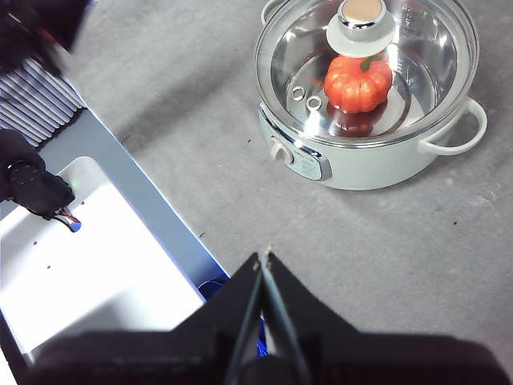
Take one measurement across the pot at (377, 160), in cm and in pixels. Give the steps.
Real span ~ 21.5 cm
Edges: (260, 95), (467, 95)
Span in pixels = 467 - 260 = 207 px
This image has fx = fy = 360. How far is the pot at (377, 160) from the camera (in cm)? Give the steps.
Depth = focal length * real span / span in pixels = 360 * 21.5 / 207 = 37.4 cm
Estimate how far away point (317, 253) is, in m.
0.47
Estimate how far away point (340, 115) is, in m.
0.49
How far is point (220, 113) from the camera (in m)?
0.58
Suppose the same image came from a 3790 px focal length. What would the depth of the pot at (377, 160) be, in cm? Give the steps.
Depth = focal length * real span / span in pixels = 3790 * 21.5 / 207 = 393.6 cm
